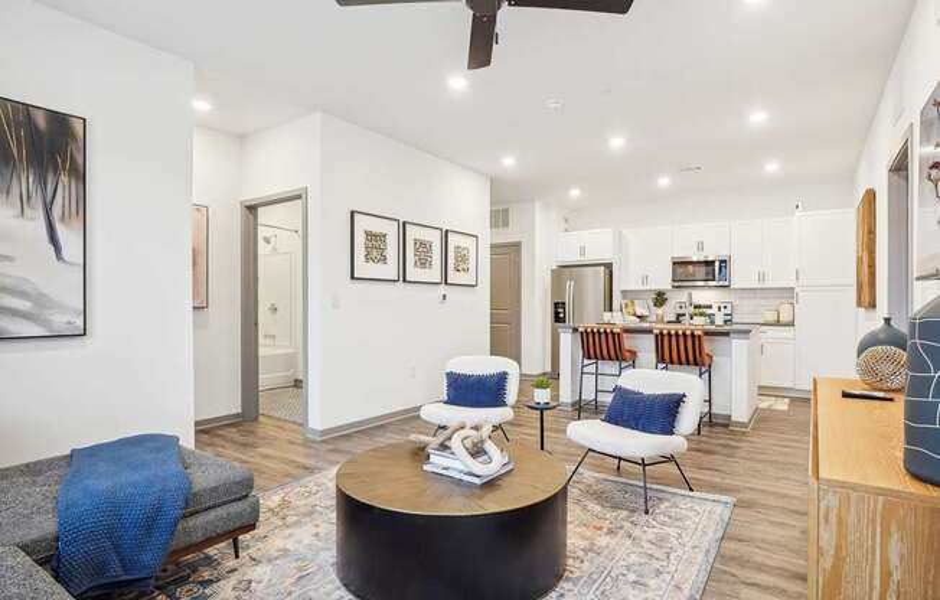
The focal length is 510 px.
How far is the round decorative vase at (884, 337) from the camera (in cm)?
243.9
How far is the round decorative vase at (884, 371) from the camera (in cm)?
234.4
